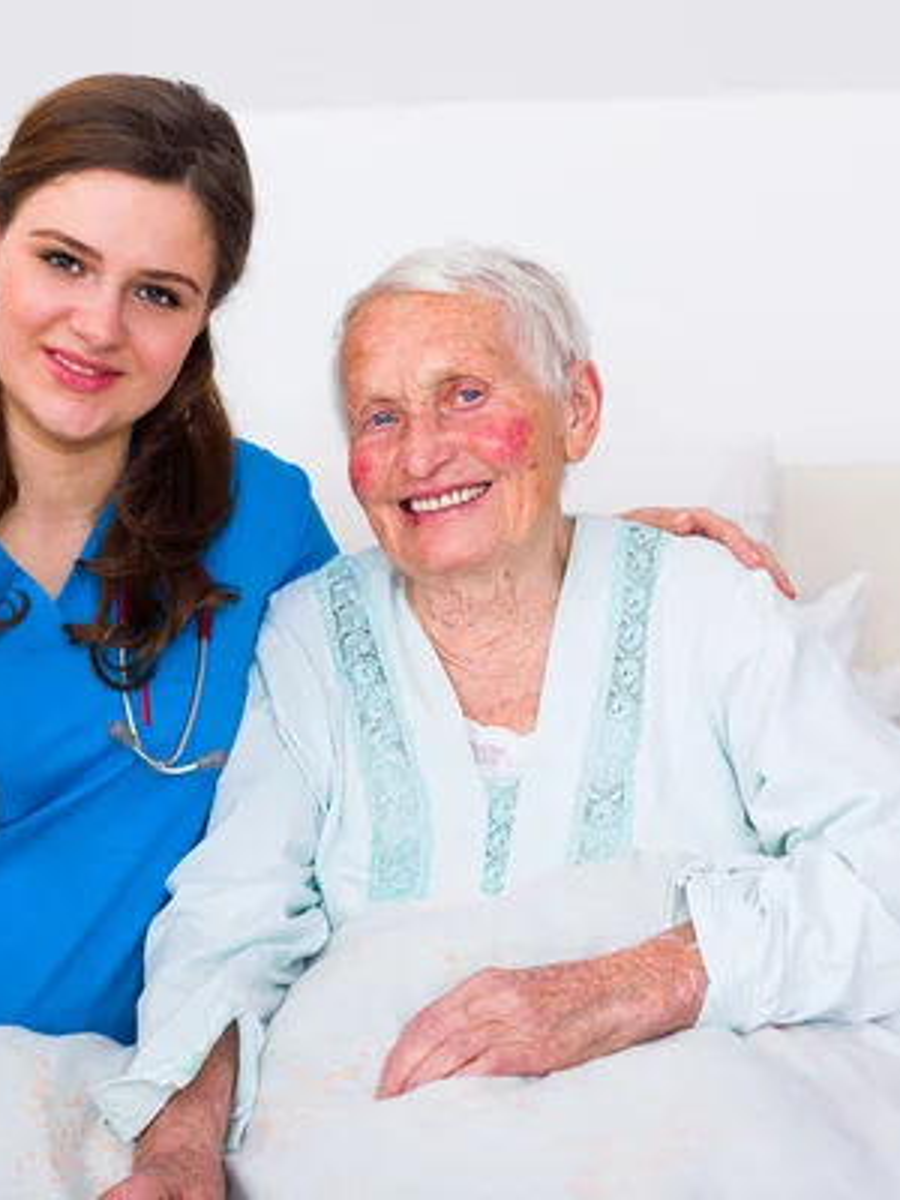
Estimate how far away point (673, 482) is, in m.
2.484
